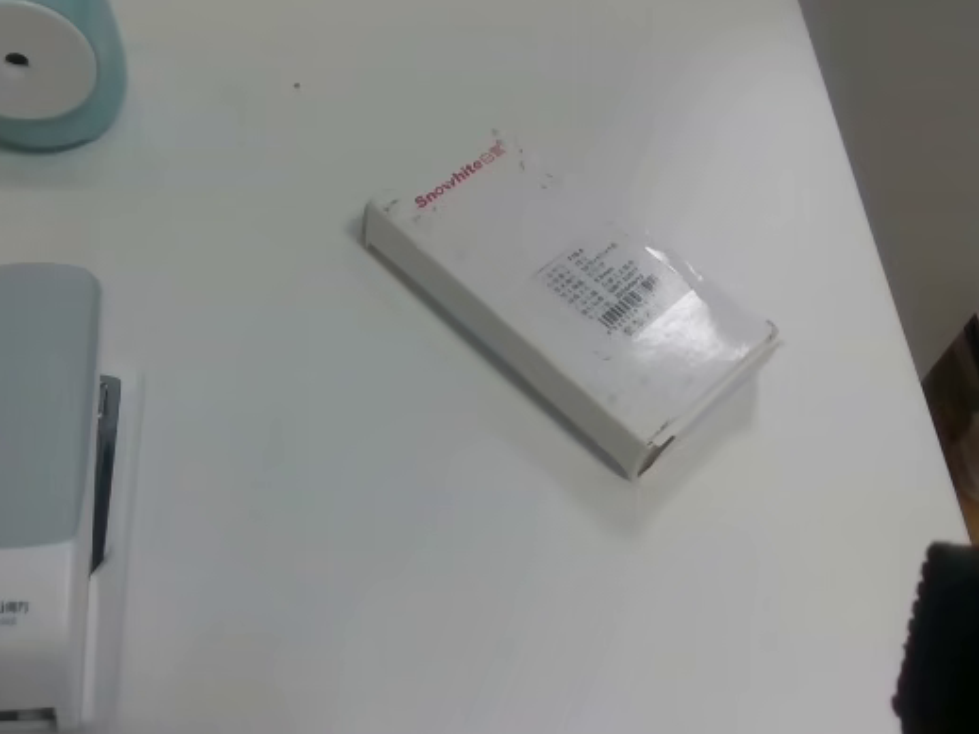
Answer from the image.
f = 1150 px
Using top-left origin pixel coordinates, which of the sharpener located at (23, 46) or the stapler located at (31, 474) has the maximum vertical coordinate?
the stapler

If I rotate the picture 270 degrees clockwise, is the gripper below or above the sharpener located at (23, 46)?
above

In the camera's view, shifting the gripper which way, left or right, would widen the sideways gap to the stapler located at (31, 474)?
right

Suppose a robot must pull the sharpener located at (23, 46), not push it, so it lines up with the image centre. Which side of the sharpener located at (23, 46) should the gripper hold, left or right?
right

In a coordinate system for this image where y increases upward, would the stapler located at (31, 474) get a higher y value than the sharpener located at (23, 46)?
no

